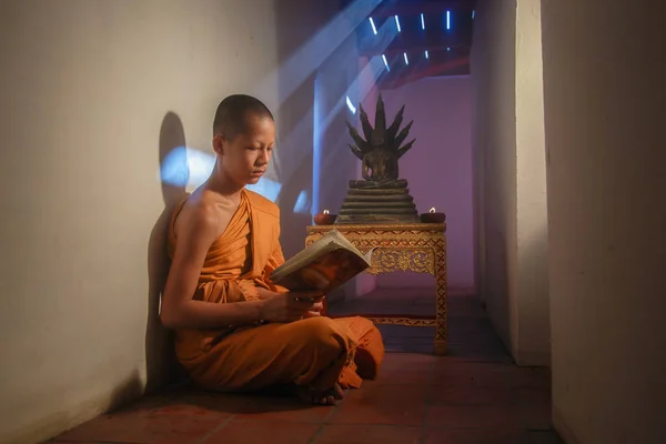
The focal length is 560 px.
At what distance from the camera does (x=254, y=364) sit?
7.86ft

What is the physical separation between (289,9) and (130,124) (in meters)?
2.62

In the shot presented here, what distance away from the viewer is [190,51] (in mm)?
2820

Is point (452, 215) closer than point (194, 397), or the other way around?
point (194, 397)

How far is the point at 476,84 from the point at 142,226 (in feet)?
15.3

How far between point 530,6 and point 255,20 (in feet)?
5.71

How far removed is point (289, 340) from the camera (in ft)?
7.63

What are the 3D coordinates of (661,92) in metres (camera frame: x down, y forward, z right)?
(-0.24, 1.04, 0.61)

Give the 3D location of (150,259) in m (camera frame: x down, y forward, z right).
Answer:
(0.17, 2.48, -0.81)

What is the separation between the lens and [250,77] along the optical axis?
361 centimetres

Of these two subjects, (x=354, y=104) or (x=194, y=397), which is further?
(x=354, y=104)

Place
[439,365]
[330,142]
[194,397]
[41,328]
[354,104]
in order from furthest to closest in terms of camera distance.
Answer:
[354,104] → [330,142] → [439,365] → [194,397] → [41,328]

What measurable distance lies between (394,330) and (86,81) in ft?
9.86

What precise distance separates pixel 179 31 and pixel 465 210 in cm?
608

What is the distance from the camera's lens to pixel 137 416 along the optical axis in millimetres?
2148

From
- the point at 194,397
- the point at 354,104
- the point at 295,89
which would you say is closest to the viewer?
the point at 194,397

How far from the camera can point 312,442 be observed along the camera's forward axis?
1.86 m

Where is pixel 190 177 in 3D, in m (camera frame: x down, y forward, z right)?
(-0.23, 2.85, -0.73)

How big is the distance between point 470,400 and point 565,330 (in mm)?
717

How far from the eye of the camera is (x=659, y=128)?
41.4 inches

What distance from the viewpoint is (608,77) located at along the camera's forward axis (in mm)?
1324

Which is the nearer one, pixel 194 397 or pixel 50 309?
pixel 50 309

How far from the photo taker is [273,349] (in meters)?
2.35
